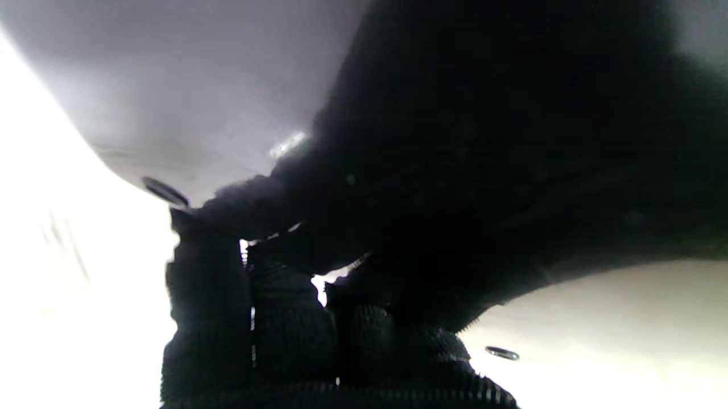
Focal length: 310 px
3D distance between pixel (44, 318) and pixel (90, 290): 18 millimeters.
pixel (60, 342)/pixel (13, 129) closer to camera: Pixel (13, 129).
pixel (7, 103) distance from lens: 94 millimeters.
